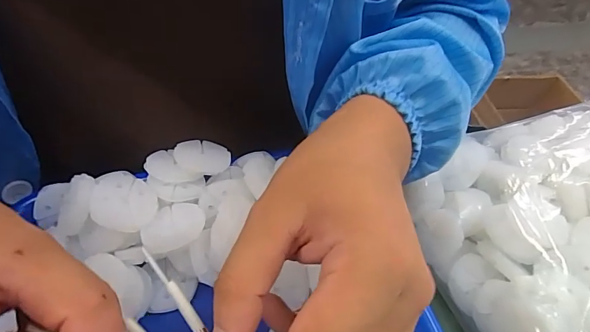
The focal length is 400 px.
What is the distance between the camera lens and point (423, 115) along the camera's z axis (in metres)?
0.232

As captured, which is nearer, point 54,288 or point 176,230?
point 54,288

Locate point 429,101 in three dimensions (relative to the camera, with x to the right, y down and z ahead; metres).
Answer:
(0.078, -0.037, 0.231)

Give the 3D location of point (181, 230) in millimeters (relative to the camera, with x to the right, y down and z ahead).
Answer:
(-69, 39, 241)

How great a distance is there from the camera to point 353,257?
0.138m

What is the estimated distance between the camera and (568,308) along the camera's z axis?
0.703 feet

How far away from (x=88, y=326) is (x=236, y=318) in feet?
0.163

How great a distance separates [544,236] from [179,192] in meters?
0.231

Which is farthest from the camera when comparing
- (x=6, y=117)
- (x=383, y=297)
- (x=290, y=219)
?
(x=6, y=117)

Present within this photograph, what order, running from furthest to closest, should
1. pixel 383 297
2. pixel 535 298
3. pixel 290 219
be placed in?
pixel 535 298 > pixel 290 219 > pixel 383 297

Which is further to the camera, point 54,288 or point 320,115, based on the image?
point 320,115

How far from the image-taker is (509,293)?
23.6cm

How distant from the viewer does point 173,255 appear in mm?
241

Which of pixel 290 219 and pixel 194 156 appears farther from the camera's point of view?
pixel 194 156

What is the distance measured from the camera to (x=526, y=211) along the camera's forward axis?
0.257 m

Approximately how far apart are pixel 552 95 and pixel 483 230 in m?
0.825

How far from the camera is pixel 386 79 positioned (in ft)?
0.755

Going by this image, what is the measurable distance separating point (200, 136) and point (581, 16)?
276.2cm

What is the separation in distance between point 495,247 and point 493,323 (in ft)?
0.156

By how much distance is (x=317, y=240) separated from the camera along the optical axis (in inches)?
6.15

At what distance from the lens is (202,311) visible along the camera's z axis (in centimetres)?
24.5

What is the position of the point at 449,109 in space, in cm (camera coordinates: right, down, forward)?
(9.0, -3.3, 23.3)

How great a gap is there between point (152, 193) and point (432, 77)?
0.183m
